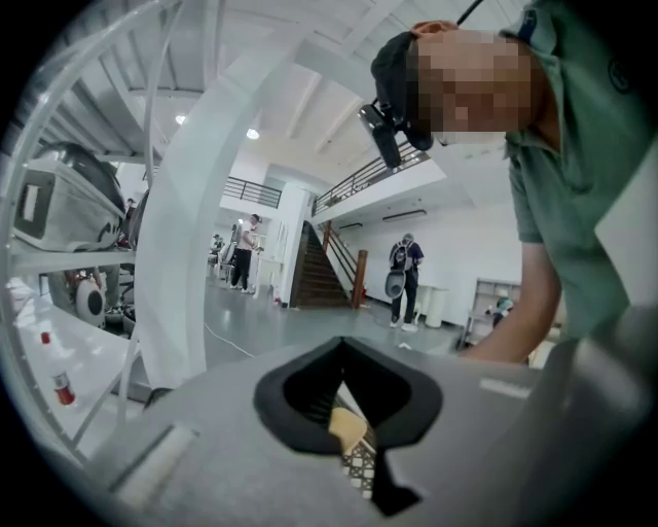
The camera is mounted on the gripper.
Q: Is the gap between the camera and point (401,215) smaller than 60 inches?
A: No
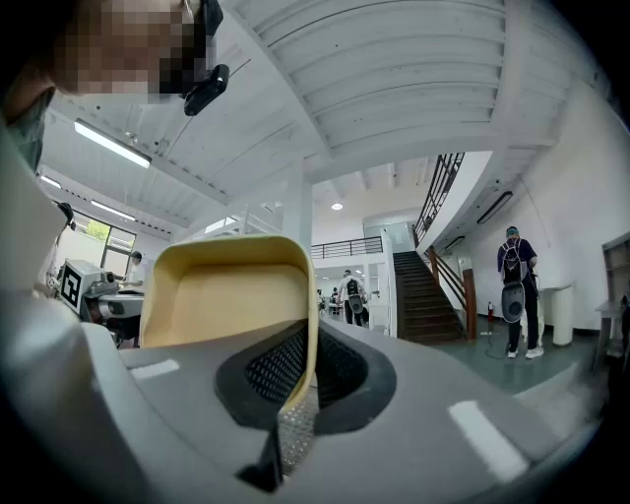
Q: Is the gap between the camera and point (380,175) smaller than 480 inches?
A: Yes
